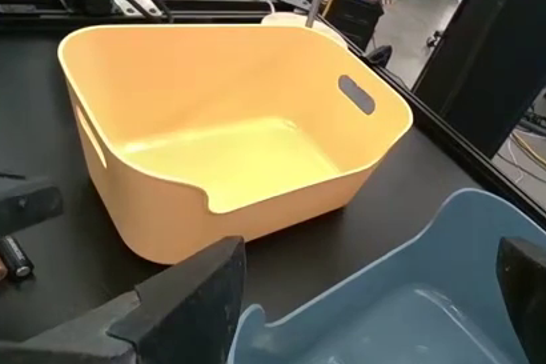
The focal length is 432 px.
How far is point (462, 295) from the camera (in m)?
0.399
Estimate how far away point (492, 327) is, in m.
0.391
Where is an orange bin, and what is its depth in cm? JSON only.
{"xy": [231, 140], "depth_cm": 50.0}
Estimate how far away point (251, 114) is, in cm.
53.1
